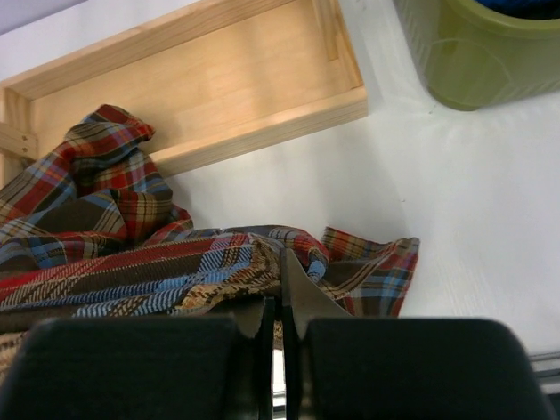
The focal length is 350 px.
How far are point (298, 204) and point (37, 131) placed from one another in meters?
0.49

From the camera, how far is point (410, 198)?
16.74 inches

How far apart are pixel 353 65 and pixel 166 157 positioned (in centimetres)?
26.7

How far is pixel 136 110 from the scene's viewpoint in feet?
1.84

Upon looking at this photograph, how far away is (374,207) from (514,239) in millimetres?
158

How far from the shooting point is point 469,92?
386mm

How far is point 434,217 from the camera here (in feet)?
1.36

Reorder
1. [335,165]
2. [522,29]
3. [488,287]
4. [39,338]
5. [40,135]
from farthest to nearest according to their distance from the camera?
1. [40,135]
2. [335,165]
3. [488,287]
4. [522,29]
5. [39,338]

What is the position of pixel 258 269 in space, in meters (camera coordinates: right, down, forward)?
(-0.007, 0.020, 0.119)

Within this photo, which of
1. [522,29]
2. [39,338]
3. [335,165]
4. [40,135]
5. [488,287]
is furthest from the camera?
[40,135]

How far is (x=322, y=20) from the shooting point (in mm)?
413

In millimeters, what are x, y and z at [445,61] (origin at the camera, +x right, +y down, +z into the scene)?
(175, -157, 366)

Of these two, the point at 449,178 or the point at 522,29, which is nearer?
the point at 522,29

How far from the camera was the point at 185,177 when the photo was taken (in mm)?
514

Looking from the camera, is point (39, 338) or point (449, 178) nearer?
point (39, 338)

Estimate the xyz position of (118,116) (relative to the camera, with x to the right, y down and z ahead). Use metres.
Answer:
(-0.221, -0.129, 0.479)

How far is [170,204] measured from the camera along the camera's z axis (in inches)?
17.70

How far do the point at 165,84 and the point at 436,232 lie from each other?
457 millimetres

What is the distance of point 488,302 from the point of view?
1.244ft

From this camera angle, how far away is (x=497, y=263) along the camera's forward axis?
1.264 feet

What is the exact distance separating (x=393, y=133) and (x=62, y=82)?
21.78 inches

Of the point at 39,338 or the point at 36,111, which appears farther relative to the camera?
the point at 36,111

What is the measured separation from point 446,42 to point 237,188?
0.30m
